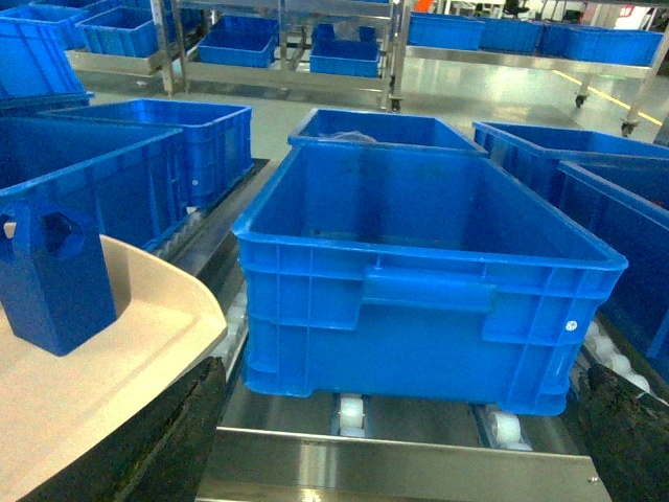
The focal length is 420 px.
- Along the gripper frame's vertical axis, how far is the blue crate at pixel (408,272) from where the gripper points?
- 4.1 inches down
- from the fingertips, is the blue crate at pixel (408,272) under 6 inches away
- no
